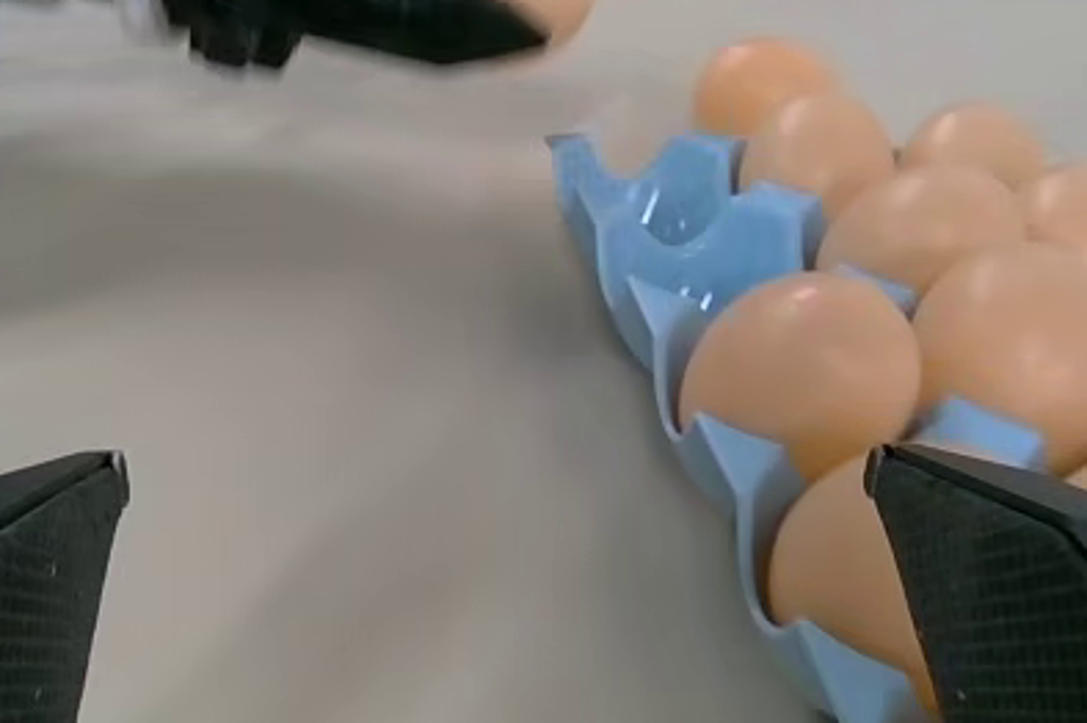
**Could a parallel gripper set to 0.02 metres close around the egg at (804, 360)? Write 1 for yes and 0 for no.**
0

**depth from camera for the egg at (804, 360)
I need it in meters. No need to be exact. Number only.**
0.20

